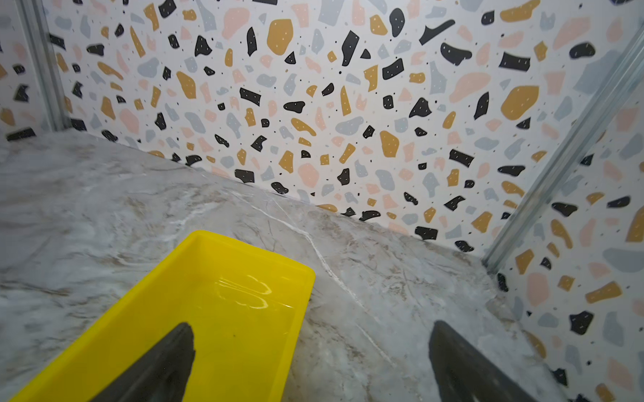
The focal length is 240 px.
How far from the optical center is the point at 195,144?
2.054 ft

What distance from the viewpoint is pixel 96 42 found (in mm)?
544

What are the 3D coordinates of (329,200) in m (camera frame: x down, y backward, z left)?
(-0.002, -0.641, -0.019)

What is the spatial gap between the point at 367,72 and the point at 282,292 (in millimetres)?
435

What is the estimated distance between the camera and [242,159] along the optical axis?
2.058 feet

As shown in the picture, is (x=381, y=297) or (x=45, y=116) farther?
(x=45, y=116)

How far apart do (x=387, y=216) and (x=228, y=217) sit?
15.24 inches

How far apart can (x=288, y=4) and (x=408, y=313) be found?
1.912ft

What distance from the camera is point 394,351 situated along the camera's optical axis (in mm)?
346

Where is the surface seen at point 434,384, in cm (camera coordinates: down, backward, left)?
(22.2, -32.4, -14.4)

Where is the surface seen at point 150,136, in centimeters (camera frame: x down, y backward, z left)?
(-16.4, -63.1, 46.3)

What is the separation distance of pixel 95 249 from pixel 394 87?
593 millimetres

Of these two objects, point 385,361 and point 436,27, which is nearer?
point 385,361

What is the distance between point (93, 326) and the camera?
0.205 m

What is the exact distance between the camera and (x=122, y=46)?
0.542 m

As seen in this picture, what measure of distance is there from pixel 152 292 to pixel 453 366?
29.1cm

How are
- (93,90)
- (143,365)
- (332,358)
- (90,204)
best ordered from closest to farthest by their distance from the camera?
(143,365) < (332,358) < (90,204) < (93,90)

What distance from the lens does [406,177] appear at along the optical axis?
0.587m

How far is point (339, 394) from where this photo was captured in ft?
0.932

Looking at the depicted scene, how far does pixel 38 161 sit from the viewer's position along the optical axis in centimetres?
47.8

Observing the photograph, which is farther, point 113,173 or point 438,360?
point 113,173

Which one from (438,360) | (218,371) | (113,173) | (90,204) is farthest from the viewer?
(113,173)

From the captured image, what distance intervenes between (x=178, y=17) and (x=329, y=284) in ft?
1.984
